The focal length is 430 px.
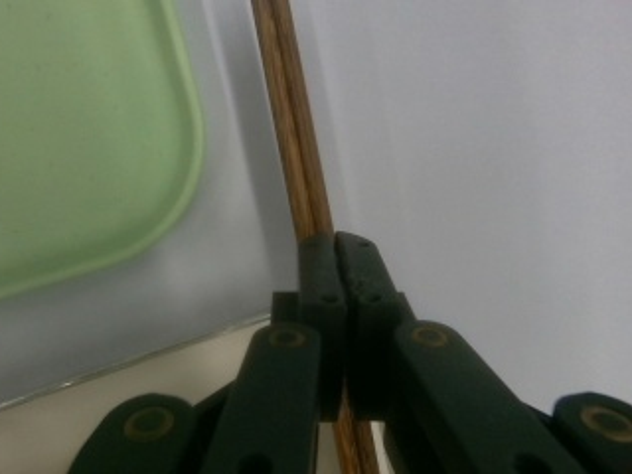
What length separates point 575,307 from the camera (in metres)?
0.190

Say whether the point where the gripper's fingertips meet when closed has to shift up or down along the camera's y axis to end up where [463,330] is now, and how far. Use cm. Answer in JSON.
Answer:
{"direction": "down", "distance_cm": 2.8}

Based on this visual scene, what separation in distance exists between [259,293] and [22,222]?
0.225ft

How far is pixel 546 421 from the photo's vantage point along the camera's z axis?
0.058 meters

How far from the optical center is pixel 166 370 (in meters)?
0.127

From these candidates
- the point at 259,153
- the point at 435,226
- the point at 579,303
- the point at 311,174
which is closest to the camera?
the point at 311,174

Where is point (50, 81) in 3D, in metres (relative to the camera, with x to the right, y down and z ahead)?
(-0.067, -0.039, 0.103)

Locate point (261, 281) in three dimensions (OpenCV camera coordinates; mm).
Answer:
(-17, 14, 135)

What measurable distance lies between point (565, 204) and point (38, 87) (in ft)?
0.611

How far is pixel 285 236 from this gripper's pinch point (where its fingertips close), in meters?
0.028

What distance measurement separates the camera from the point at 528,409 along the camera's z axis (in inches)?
2.21

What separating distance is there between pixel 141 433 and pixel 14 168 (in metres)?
0.087

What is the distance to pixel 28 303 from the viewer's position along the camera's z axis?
112mm

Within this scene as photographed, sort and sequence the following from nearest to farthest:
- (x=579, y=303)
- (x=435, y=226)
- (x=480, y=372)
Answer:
(x=480, y=372)
(x=435, y=226)
(x=579, y=303)

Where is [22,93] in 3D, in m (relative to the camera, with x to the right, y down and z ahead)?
(-0.073, -0.036, 0.102)

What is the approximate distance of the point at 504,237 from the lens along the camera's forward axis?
16.9cm

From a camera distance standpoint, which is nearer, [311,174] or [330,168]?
[311,174]

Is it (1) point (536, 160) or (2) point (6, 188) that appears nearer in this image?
(2) point (6, 188)

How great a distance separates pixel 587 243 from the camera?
186 millimetres

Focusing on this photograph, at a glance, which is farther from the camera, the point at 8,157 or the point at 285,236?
the point at 285,236

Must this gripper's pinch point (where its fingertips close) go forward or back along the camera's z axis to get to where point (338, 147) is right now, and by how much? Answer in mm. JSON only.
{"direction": "forward", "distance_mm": 25}

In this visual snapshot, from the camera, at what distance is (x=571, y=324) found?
0.191m

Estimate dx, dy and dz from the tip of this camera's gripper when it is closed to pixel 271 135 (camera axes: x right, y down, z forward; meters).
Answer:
(-0.016, -0.039, 0.016)

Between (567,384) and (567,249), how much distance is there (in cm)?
6.3

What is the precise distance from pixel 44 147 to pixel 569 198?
0.609 ft

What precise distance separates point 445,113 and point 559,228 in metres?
0.073

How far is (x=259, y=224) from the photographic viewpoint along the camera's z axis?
0.132m
